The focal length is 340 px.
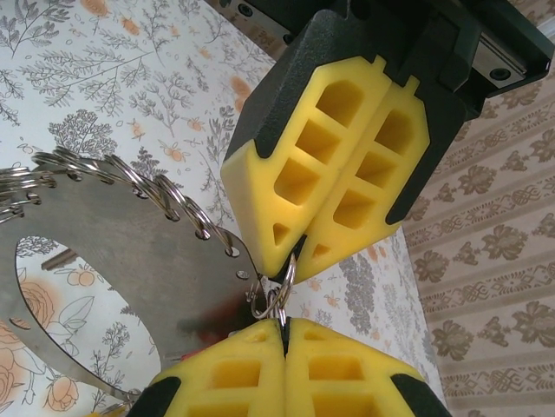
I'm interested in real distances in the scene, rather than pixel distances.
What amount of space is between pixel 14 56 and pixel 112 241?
0.27 m

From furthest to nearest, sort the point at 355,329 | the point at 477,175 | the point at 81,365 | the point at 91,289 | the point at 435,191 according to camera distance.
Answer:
the point at 435,191, the point at 477,175, the point at 355,329, the point at 91,289, the point at 81,365

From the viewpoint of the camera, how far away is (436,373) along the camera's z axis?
0.55m

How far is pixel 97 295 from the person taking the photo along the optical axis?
24.1 centimetres

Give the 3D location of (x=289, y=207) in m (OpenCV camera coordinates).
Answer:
(0.002, 0.000, 0.090)

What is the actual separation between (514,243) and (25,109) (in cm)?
70.3

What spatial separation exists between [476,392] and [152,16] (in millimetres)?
728

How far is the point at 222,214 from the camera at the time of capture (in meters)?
0.36

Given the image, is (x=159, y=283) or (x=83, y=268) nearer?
(x=159, y=283)

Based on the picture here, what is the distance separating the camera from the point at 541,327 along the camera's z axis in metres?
0.52

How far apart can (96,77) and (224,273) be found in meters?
0.30

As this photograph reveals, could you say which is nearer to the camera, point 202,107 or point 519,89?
point 202,107

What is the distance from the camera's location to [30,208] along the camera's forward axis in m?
0.10

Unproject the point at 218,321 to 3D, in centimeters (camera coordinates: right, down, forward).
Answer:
(-2.1, 3.8, 11.5)

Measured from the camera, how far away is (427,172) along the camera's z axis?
0.318 feet

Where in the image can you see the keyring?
(177, 201)

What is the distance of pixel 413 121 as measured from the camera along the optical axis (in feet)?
0.30

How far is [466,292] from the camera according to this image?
610mm
